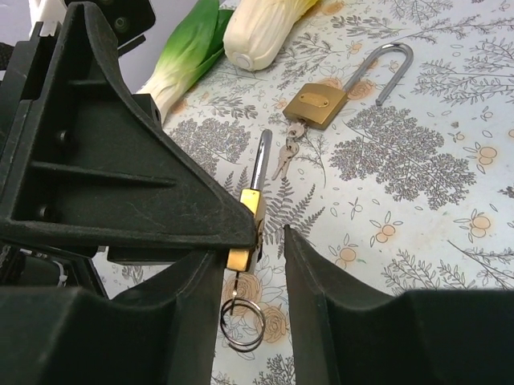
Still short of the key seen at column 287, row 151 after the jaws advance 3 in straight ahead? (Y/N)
Y
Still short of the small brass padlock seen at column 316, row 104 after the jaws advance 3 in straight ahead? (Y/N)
Y
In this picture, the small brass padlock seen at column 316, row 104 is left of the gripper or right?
right
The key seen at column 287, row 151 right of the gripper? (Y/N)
Y
